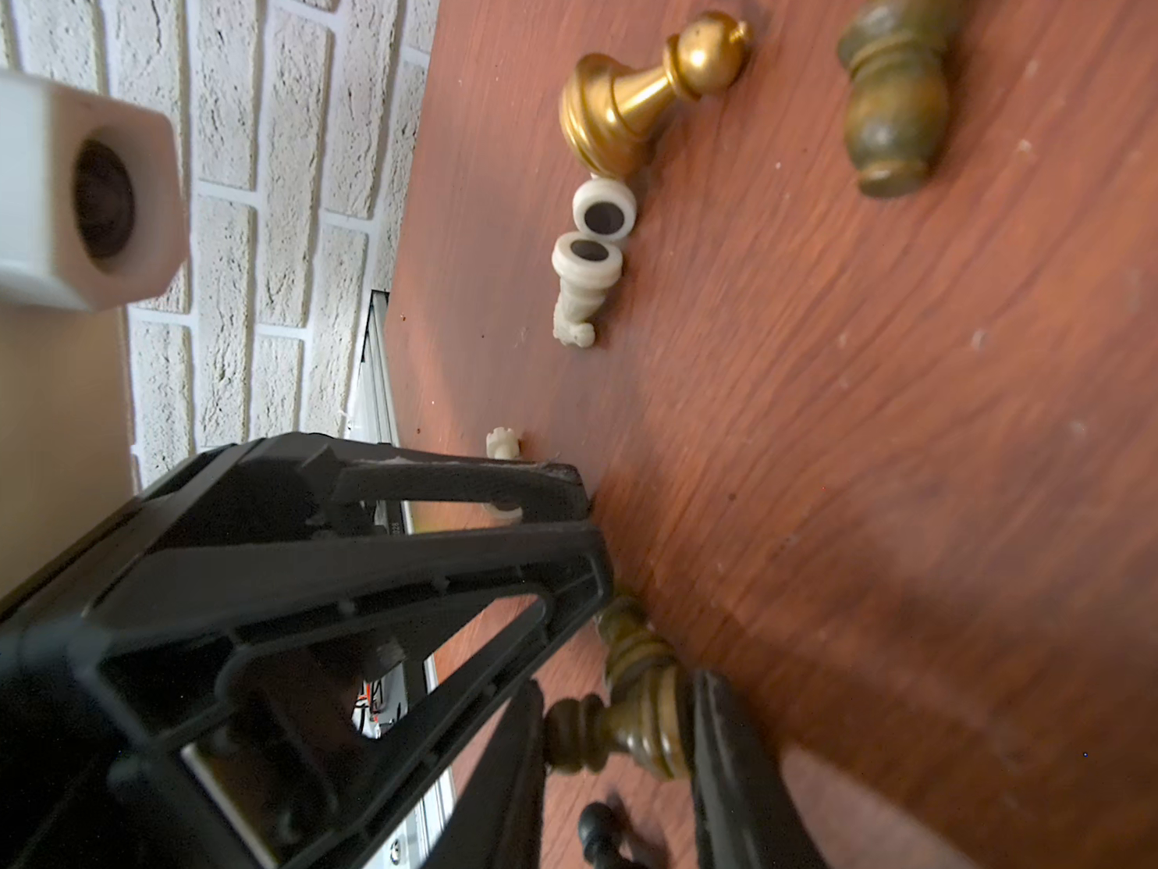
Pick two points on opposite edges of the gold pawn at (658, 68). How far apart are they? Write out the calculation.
Real span ~ 3.8 cm
Edge pixels: (573, 149), (720, 11)
Span in pixels = sqrt((720 - 573)**2 + (149 - 11)**2) = 202 px
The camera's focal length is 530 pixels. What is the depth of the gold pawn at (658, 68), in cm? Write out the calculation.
Distance = focal length * real span / span in pixels = 530 * 3.8 / 202 = 10.0 cm
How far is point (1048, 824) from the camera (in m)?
0.05
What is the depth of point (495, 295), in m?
0.23
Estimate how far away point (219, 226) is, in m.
0.47
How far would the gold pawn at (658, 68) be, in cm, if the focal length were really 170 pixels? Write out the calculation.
Distance = focal length * real span / span in pixels = 170 * 3.8 / 202 = 3.2 cm
